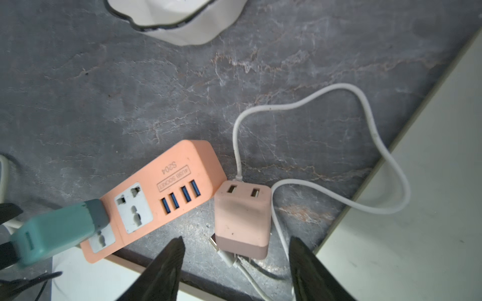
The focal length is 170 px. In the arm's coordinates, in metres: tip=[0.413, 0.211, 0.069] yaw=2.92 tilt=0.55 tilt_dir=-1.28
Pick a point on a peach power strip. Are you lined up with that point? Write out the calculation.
Peach power strip: at (183, 177)
Going straight down, the gripper lands at: (247, 227)
Error right in the image ~ -0.053 m
Error up in the image ~ 0.030 m
Image right, in the arm's axes = (cos(yaw), sin(yaw)) = (cos(2.92), sin(2.92)) = (-0.976, 0.220)
Image up, in the arm's axes = (-sin(yaw), cos(yaw)) = (-0.220, -0.976)
Move = error right * image right + error up * image up = -0.053 * (-0.976, 0.220) + 0.030 * (-0.220, -0.976) = (0.045, -0.041) m
New position = tip + move = (0.413, 0.211) + (0.045, -0.041) = (0.458, 0.170) m
Length of the move = sqrt(0.045**2 + (-0.041)**2) = 0.061 m
Lined up (within 0.02 m)? 0.061 >= 0.02, so no
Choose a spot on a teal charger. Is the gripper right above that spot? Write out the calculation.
Teal charger: at (54, 231)
Going straight down, the gripper lands at: (247, 227)
Error right in the image ~ -0.136 m
Error up in the image ~ -0.006 m
Image right, in the arm's axes = (cos(yaw), sin(yaw)) = (cos(2.92), sin(2.92)) = (-0.976, 0.220)
Image up, in the arm's axes = (-sin(yaw), cos(yaw)) = (-0.220, -0.976)
Move = error right * image right + error up * image up = -0.136 * (-0.976, 0.220) + (-0.006) * (-0.220, -0.976) = (0.134, -0.024) m
New position = tip + move = (0.413, 0.211) + (0.134, -0.024) = (0.547, 0.187) m
Length of the move = sqrt(0.134**2 + (-0.024)**2) = 0.136 m
Lined up (within 0.02 m)? 0.136 >= 0.02, so no
